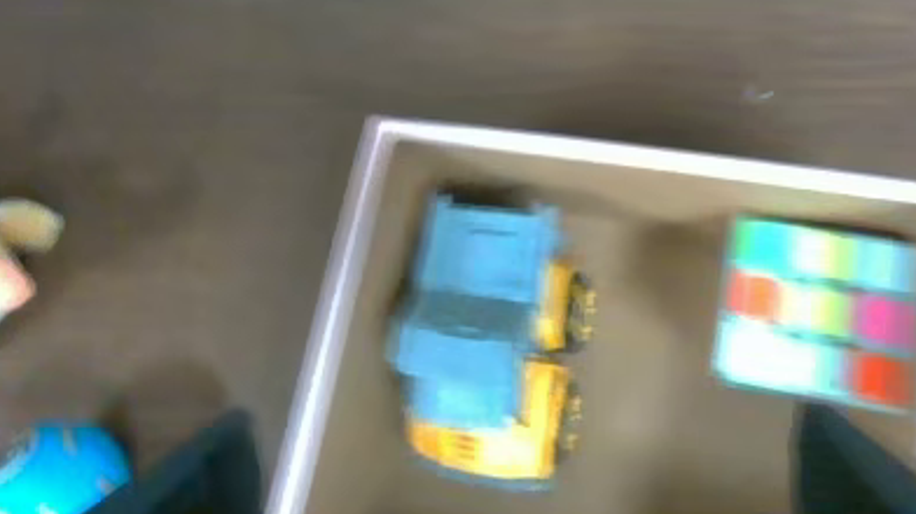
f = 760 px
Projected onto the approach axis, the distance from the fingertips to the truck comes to 150 millimeters.
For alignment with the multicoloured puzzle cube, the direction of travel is right.
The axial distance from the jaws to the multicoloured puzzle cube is 144 millimeters.
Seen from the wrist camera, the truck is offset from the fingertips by 5 millimeters to the left.
